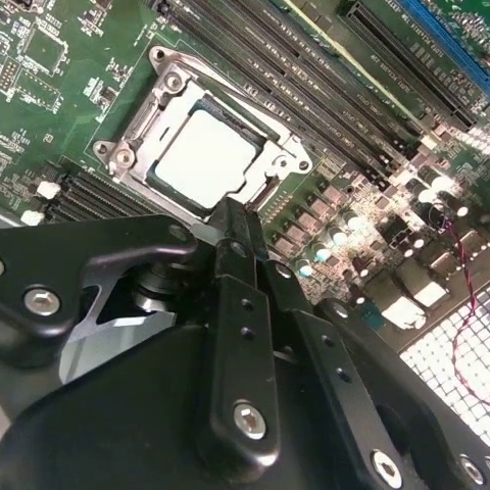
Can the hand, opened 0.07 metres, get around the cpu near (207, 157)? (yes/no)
Yes.

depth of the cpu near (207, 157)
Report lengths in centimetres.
About 21.4 centimetres.

